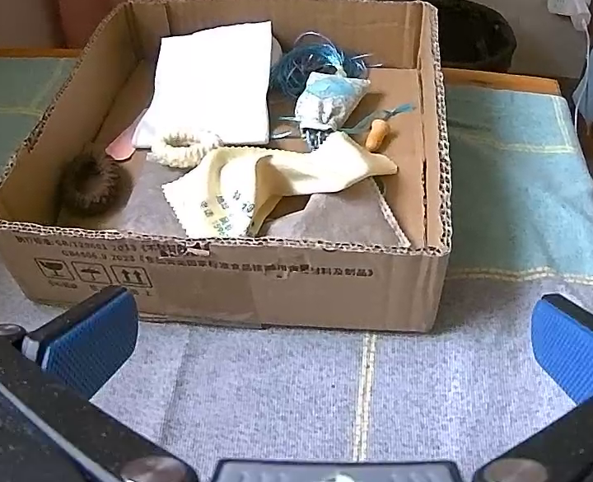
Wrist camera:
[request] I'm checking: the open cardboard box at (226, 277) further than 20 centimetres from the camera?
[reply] yes
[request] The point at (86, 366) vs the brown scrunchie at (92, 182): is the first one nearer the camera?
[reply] yes
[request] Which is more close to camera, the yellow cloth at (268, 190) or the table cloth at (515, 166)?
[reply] the yellow cloth
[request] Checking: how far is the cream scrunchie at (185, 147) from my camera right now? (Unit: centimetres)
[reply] 39.9 centimetres
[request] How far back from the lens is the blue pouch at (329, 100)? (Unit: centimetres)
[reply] 41.5 centimetres
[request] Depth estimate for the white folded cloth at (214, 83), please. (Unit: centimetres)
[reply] 43.4 centimetres
